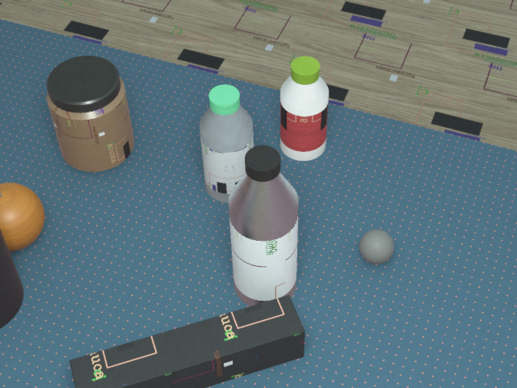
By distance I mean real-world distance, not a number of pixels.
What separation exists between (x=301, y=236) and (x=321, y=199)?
0.06 m

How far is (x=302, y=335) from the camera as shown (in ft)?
2.58

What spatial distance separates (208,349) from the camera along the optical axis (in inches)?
30.36

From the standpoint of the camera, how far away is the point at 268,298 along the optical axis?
0.84 meters

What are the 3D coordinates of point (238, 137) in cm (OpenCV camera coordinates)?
(-2.0, -5.6, 87.1)

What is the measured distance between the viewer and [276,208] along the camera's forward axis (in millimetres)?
750

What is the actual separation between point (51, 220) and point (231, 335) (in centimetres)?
26.5

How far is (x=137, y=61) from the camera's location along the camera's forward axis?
1.09 m

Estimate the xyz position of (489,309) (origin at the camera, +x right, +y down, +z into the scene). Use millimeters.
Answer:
(223, 112, 848)

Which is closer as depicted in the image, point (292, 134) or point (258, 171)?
point (258, 171)

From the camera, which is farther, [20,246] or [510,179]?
[510,179]

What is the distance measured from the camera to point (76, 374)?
0.76 m

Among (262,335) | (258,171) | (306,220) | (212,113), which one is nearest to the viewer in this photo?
(258,171)

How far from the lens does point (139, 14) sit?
8.482 feet

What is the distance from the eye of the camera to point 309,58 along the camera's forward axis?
0.91 m

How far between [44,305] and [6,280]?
5.8cm

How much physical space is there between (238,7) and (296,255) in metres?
1.88

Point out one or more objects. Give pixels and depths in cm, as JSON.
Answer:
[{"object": "jar", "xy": [90, 113], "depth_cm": 90.4}]
